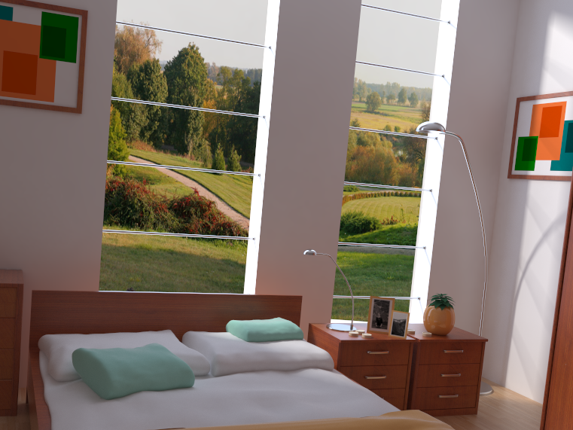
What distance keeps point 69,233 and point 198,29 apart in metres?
2.86

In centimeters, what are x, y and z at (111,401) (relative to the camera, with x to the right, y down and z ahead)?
(-65, 69, 241)

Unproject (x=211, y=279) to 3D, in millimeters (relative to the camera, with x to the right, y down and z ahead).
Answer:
(-672, 571, 5915)

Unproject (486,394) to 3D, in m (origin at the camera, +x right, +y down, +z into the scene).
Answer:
(1.21, 1.10, 4.07)

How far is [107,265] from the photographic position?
557cm

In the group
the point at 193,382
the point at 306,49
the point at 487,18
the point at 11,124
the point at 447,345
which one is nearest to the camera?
the point at 193,382

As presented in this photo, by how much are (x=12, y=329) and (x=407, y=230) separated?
4.00 meters

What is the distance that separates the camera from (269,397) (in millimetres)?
2640

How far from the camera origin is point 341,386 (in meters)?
2.89

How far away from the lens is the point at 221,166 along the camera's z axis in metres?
5.87

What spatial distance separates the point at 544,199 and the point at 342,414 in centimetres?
223

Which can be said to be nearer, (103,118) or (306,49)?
(103,118)

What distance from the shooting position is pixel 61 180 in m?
3.40

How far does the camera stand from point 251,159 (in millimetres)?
5945

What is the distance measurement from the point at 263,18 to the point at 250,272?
281 centimetres

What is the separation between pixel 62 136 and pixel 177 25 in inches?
101

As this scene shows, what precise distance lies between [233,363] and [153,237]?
2.96 meters

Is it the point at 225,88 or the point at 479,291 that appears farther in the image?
the point at 225,88

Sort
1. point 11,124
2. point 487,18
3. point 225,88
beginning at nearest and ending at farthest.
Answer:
point 11,124
point 487,18
point 225,88

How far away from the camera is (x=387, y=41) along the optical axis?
6082mm

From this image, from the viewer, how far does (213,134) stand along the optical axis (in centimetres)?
583

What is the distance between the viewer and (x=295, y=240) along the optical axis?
3944mm

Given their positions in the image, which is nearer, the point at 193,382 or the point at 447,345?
the point at 193,382
